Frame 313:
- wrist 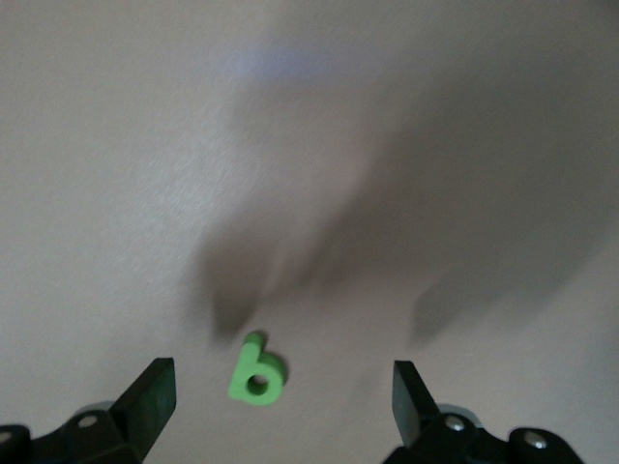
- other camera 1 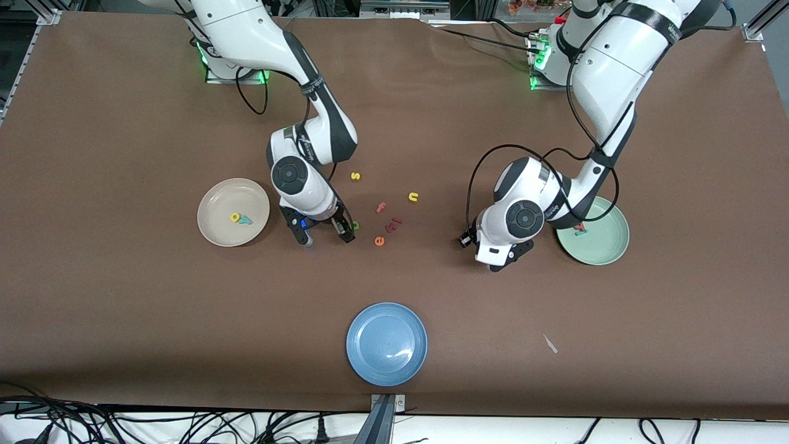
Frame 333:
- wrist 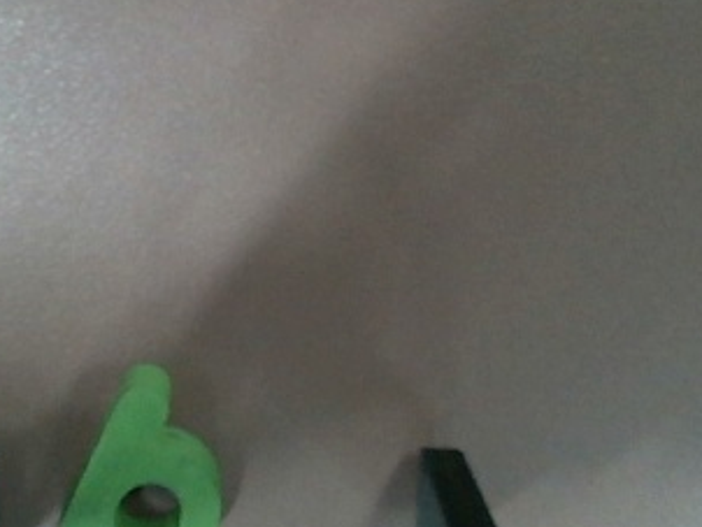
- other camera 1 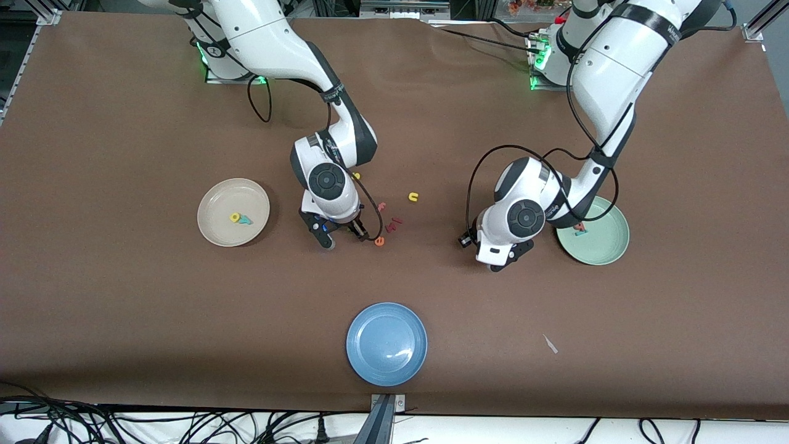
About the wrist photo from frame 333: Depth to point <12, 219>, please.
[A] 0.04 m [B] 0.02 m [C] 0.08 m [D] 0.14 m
[D]
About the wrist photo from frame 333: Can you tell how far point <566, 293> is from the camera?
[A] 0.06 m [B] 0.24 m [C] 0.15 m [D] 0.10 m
[C]
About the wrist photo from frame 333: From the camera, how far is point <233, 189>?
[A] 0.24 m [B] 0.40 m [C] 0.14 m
[C]
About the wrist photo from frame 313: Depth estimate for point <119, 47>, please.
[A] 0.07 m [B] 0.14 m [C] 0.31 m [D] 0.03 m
[B]
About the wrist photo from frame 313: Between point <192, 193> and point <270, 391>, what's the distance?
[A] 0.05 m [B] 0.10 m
[B]
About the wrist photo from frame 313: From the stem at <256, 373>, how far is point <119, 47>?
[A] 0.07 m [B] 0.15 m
[B]
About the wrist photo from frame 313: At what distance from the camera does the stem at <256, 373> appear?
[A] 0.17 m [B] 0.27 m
[A]
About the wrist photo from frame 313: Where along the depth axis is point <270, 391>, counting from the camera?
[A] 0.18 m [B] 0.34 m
[A]
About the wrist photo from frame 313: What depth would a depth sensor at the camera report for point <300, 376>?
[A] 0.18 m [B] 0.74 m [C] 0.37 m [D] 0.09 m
[A]
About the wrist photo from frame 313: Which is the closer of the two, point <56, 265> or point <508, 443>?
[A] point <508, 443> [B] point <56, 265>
[A]
